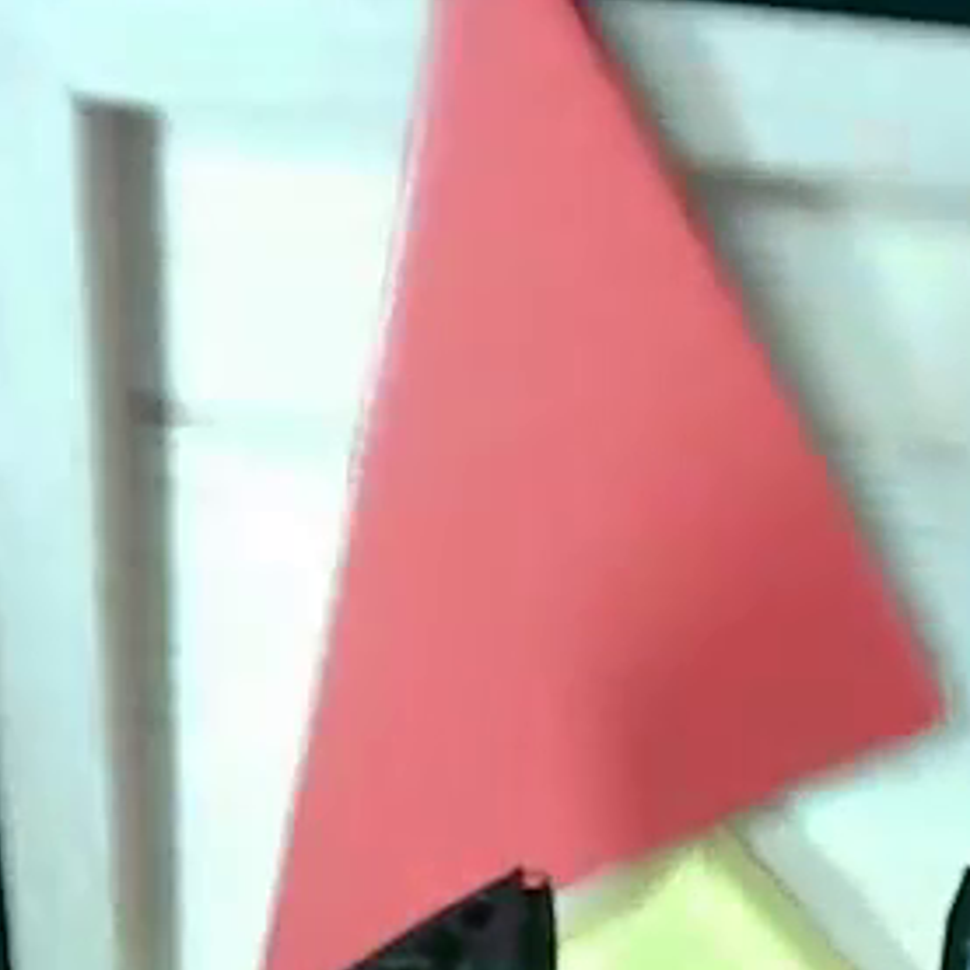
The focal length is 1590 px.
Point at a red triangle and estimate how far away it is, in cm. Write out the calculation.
Position in the image: (621, 621)
Edge pixels: (361, 448), (858, 534)
Apparent span = √((858 - 361)² + (534 - 448)²) = 504 px
Physical span ≈ 3.9 cm
Depth = focal length · physical span / apparent span = 1590 · 3.9 / 504 = 12.3 cm
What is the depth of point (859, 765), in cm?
13.5
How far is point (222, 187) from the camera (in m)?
0.119
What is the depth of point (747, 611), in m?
0.128
